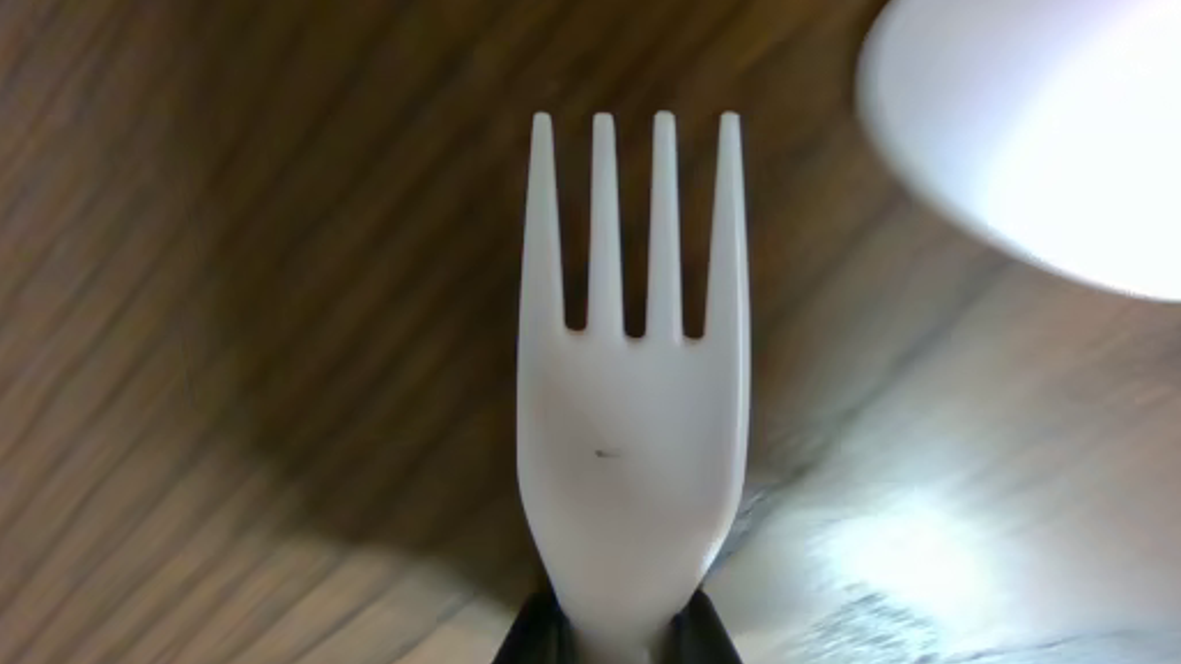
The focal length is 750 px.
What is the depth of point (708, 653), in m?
0.078
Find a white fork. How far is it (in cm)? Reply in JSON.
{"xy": [633, 403], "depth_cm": 8.5}
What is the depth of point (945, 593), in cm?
9.2
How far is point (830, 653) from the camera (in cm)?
9.7
